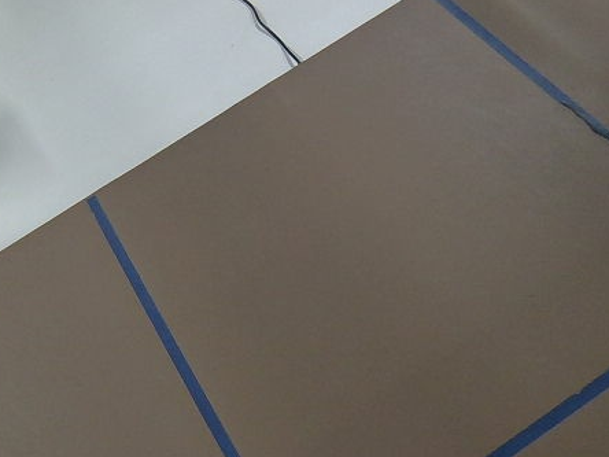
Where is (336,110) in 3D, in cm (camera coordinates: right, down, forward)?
(3.1, -11.2, 61.7)

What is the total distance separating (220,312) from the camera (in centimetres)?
53.6

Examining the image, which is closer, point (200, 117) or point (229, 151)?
point (229, 151)

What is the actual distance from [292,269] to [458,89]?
0.758 feet

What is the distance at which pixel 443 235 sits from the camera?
0.534 metres

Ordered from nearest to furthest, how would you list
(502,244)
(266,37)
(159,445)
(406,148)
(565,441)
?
(565,441) < (159,445) < (502,244) < (406,148) < (266,37)

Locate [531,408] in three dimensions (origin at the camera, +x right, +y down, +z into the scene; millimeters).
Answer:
(163, 129, 455)

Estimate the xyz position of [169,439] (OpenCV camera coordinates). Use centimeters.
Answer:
(-10.6, 16.5, 48.9)

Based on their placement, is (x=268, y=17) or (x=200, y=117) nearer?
(x=200, y=117)

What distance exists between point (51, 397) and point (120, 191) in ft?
0.667

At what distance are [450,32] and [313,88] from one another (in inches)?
5.67

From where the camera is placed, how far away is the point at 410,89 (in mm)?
613

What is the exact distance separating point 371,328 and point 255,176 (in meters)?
0.186

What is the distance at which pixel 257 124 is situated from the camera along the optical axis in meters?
0.627

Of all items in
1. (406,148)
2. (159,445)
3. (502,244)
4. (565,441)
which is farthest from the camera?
(406,148)

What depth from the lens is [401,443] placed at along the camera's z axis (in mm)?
459

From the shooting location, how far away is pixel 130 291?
56.0 cm

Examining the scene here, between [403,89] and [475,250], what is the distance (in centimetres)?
18.0

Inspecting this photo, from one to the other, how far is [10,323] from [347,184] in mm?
329

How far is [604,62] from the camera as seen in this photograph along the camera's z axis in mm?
588

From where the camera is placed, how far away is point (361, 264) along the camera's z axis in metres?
0.535

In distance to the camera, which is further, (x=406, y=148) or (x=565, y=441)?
(x=406, y=148)

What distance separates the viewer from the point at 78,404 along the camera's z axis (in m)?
0.517
